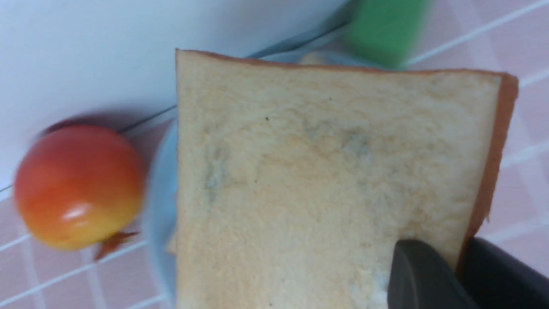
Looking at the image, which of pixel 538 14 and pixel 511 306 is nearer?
pixel 511 306

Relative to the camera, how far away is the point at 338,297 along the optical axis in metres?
0.120

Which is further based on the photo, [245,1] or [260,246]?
[245,1]

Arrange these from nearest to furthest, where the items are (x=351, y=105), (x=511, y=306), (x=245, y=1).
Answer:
(x=511, y=306), (x=351, y=105), (x=245, y=1)

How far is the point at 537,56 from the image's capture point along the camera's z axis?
271mm

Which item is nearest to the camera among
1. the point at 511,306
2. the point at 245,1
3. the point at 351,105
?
the point at 511,306

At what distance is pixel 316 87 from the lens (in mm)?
120

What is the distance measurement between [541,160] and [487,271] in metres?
0.192

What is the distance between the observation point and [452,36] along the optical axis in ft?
0.934

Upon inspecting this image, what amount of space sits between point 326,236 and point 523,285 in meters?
0.048

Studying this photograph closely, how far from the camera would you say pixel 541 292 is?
0.089 meters

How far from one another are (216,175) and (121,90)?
6.52 inches

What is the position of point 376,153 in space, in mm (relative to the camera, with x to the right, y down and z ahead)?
(27, 0, 113)

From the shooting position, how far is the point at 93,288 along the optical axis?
0.306m

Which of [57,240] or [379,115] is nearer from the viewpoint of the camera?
[379,115]

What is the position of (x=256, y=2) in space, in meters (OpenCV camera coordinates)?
(-0.010, -0.083, 0.242)

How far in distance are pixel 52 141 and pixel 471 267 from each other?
24.7cm

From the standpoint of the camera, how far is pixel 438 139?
0.106 m

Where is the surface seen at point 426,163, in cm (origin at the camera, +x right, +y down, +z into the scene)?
(3.7, 0.2, 10.7)

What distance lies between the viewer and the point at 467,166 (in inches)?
4.06

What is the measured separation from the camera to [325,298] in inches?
4.79

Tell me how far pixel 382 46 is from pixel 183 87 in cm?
15.1
